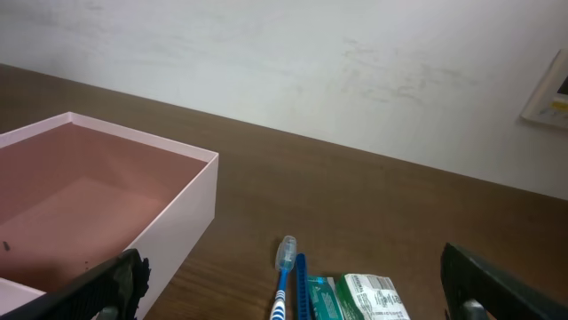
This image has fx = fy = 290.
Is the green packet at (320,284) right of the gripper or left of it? right
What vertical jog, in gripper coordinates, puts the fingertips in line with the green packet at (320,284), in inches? 6.6 down
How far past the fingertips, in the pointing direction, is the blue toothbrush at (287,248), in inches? 6.8
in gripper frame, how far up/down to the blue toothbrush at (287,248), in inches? 5.8 down
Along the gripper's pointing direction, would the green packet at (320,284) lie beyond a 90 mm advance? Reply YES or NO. YES
